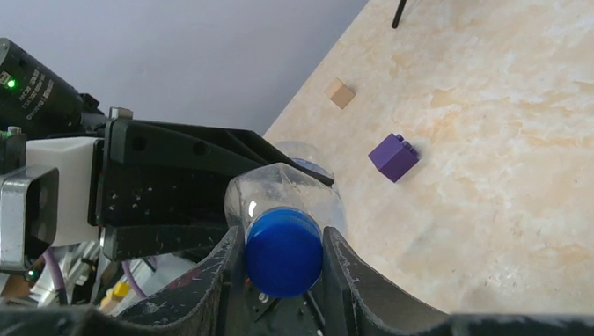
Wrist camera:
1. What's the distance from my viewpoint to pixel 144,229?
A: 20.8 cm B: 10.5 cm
A
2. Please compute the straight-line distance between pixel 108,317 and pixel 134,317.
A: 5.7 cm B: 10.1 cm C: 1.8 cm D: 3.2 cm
D
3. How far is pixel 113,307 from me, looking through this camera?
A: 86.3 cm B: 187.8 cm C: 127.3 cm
A
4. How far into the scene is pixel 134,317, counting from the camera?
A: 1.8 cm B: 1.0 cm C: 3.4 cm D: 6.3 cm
D
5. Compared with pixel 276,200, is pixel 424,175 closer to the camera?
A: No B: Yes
A
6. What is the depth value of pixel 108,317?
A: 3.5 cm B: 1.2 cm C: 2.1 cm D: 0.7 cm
A
